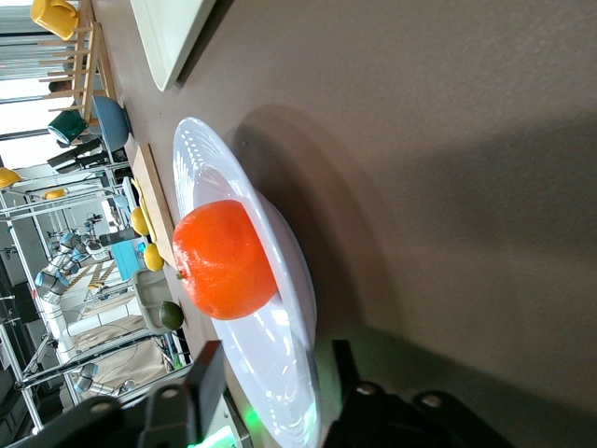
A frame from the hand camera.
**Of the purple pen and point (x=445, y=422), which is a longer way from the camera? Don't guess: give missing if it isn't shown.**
missing

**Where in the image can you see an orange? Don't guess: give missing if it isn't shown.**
(x=225, y=260)

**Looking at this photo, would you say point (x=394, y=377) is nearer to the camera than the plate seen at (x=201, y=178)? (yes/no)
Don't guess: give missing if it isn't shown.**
yes

